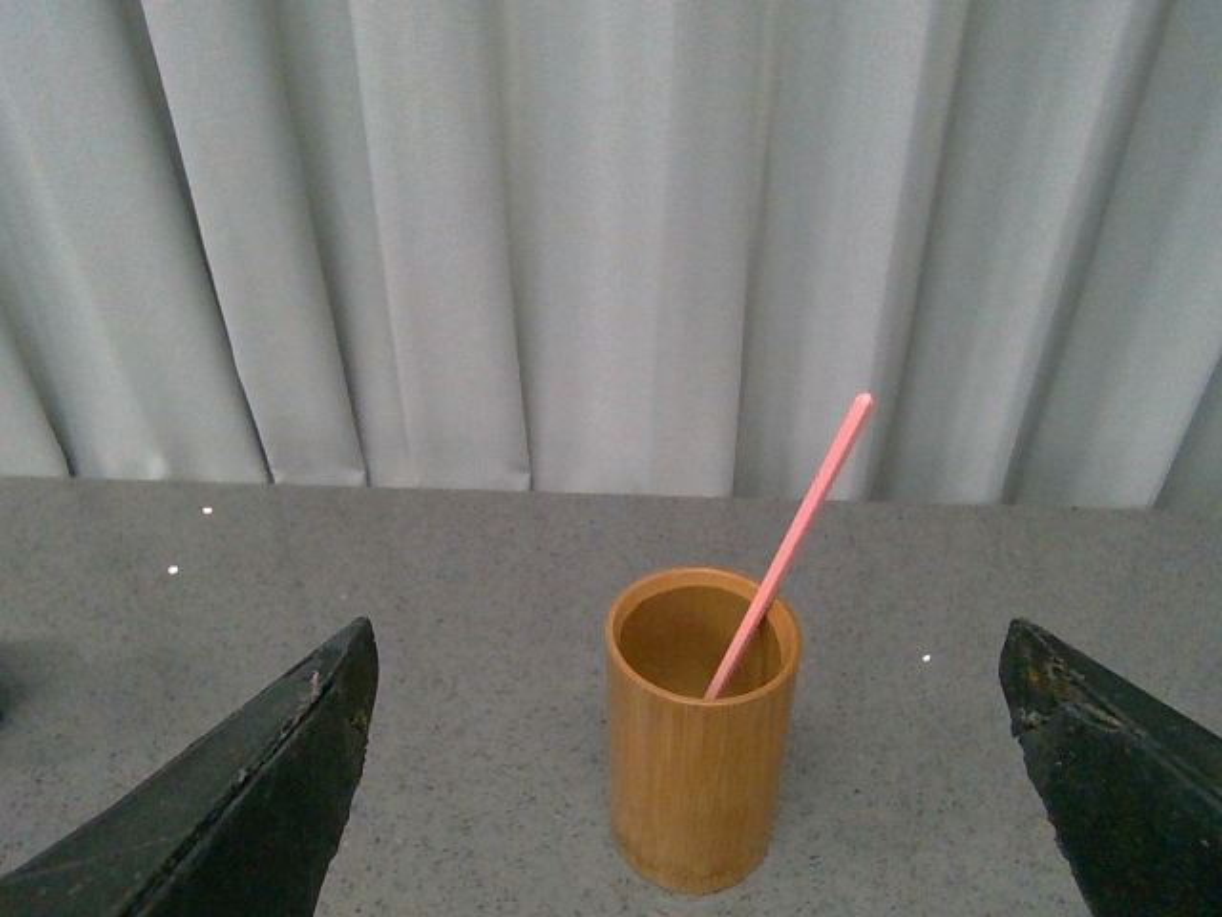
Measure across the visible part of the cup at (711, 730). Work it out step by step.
Real size ~ 7.4 cm
Edges: (610, 730), (787, 730)
Apparent size = 787 - 610 = 177 px
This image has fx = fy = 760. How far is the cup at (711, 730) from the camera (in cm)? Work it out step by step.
Distance = focal length * real size / apparent size = 760 * 7.4 / 177 = 31.8 cm
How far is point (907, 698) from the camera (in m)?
0.45
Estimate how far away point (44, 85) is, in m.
0.49
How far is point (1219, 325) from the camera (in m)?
0.54
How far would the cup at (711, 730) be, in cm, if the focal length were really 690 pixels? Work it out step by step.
Distance = focal length * real size / apparent size = 690 * 7.4 / 177 = 28.8 cm
